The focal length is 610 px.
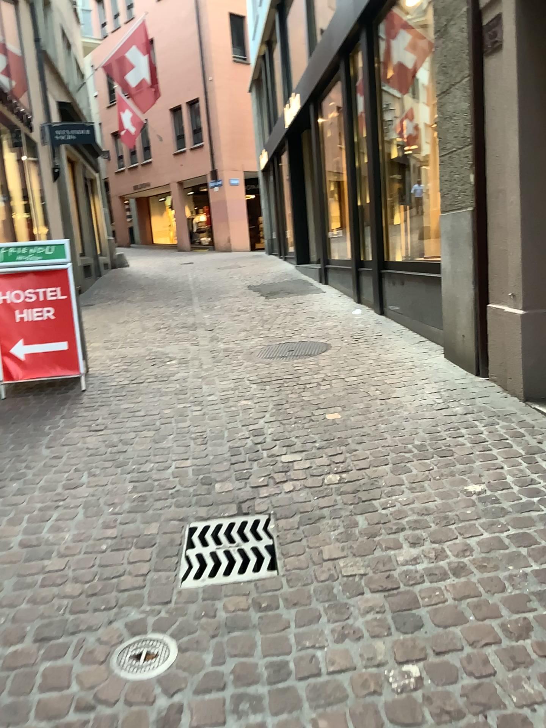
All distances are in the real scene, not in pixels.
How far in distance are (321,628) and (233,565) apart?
52 centimetres

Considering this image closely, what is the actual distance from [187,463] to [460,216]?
8.54 feet

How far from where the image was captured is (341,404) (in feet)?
12.9

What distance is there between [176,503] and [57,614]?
85cm

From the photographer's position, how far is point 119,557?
7.92 ft

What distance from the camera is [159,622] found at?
1.99 meters

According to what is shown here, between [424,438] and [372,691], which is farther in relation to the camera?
[424,438]

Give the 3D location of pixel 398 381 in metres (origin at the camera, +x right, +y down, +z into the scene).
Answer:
(0.89, 0.18, 4.27)

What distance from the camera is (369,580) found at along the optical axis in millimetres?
2102

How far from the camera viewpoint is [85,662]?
1.83m

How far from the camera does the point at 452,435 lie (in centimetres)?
326

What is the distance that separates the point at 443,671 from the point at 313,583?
22.6 inches

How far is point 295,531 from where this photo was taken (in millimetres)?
2506

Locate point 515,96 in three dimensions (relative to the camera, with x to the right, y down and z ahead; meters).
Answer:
(1.34, -1.43, 3.34)

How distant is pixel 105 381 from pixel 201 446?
178 centimetres

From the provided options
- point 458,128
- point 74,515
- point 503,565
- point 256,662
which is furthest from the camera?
point 458,128

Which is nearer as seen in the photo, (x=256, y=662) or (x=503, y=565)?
(x=256, y=662)

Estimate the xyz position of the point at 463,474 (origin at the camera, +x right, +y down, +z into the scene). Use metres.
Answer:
(0.88, 0.55, 2.79)

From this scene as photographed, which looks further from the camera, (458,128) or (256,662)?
(458,128)

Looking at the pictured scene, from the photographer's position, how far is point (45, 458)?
11.4ft

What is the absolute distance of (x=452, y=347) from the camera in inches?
181

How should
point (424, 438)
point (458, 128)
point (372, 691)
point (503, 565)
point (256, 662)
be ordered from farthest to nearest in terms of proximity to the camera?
1. point (458, 128)
2. point (424, 438)
3. point (503, 565)
4. point (256, 662)
5. point (372, 691)

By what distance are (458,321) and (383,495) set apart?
210 cm
